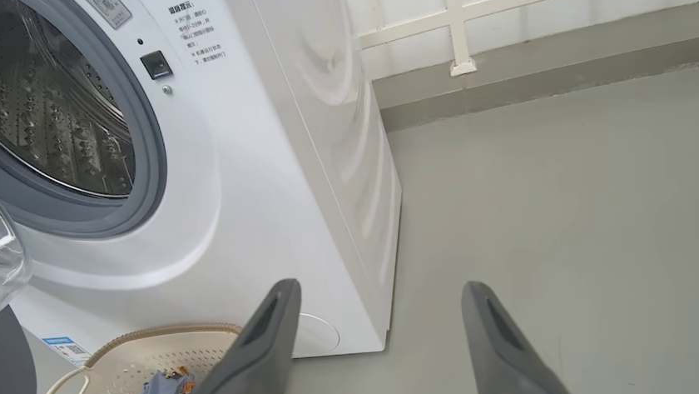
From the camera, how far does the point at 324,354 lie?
23.04 inches

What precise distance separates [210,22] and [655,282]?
61.7cm

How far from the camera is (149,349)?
1.978 feet

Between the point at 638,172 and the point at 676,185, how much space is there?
2.68 inches

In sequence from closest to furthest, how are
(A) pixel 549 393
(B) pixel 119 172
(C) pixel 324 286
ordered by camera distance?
1. (A) pixel 549 393
2. (C) pixel 324 286
3. (B) pixel 119 172

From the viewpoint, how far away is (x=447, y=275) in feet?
2.194

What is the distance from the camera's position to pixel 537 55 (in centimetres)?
110.6

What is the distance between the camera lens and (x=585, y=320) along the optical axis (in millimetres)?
523

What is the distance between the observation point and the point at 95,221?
0.510 meters

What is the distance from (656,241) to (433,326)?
0.357 meters

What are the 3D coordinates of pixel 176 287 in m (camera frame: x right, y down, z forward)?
(-0.223, 0.119, 0.536)

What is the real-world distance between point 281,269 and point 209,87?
0.221 meters

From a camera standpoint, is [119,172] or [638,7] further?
[638,7]

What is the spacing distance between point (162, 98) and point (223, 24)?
0.108 m

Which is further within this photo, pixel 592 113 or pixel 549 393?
pixel 592 113

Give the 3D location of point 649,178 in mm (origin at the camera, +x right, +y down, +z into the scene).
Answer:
(529, -33, 699)

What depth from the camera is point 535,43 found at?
46.27 inches

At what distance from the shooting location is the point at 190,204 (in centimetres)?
47.1

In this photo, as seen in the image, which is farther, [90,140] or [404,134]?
[404,134]

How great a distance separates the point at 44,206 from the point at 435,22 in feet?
3.098

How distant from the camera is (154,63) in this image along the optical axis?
37.6 cm

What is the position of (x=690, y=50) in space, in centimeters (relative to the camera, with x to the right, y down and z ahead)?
(79.6, -34.4, 93.0)

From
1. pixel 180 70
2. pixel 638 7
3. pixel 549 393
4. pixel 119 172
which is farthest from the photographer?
pixel 638 7
